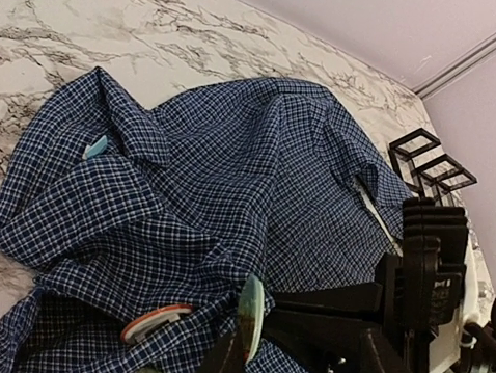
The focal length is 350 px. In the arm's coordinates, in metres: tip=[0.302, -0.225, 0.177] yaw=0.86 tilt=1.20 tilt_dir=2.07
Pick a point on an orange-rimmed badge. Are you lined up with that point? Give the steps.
Orange-rimmed badge: pixel (150, 322)
Going straight down, the gripper lands at: (163, 355)
Gap right in the image ≈ -0.014 m
Gap up in the image ≈ 0.016 m
Image right, in the arm's axes = (cos(yaw), sin(yaw)) = (cos(0.86), sin(0.86)) = (0.652, 0.758)
Image up, in the arm's axes = (-sin(yaw), cos(yaw)) = (-0.758, 0.652)
Move = gap right × image right + gap up × image up = -0.014 × (0.652, 0.758) + 0.016 × (-0.758, 0.652) = (-0.021, 0.000) m
New position = tip + move = (0.302, -0.225) + (-0.021, 0.000) = (0.281, -0.225) m
Length of the move = √((-0.021)² + 0.000²) = 0.021 m
Lined up (within 0.02 m)? 0.021 ≥ 0.02, so no
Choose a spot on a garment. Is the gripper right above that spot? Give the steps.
Garment: pixel (220, 185)
Going straight down, the gripper lands at: (163, 355)
Gap right in the image ≈ 0.038 m
Gap up in the image ≈ 0.144 m
Image right, in the arm's axes = (cos(yaw), sin(yaw)) = (cos(0.86), sin(0.86)) = (0.652, 0.758)
Image up, in the arm's axes = (-sin(yaw), cos(yaw)) = (-0.758, 0.652)
Move = gap right × image right + gap up × image up = 0.038 × (0.652, 0.758) + 0.144 × (-0.758, 0.652) = (-0.084, 0.123) m
New position = tip + move = (0.302, -0.225) + (-0.084, 0.123) = (0.218, -0.102) m
Length of the move = √((-0.084)² + 0.123²) = 0.149 m
Lined up (within 0.02 m)? 0.149 ≥ 0.02, so no
